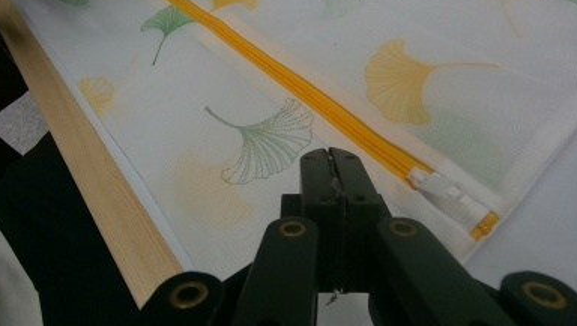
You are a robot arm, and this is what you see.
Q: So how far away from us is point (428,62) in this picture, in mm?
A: 160 mm
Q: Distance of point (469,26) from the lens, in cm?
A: 16.4 cm
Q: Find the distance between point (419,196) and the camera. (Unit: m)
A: 0.131 m
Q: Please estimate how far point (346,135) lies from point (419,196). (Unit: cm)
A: 4.3 cm
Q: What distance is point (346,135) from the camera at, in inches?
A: 6.1 in
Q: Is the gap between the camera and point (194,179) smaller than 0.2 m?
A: yes
